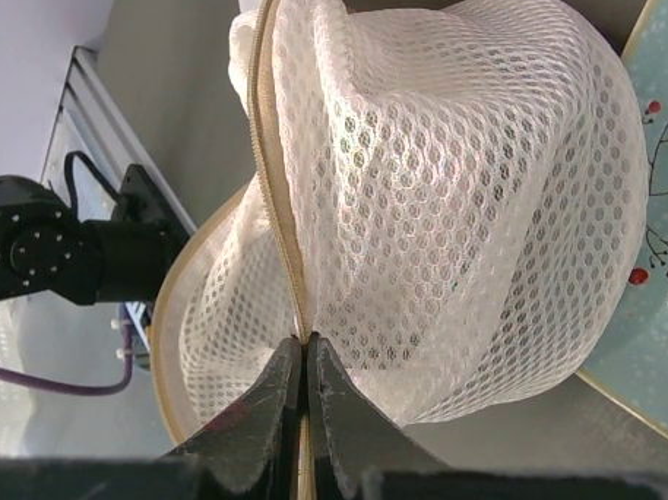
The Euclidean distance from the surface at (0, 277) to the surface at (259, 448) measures 331 millimeters.
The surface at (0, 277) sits 346 millimeters from the camera.
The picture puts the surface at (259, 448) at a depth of 78 millimeters.
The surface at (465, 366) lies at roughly 165 millimeters from the camera.
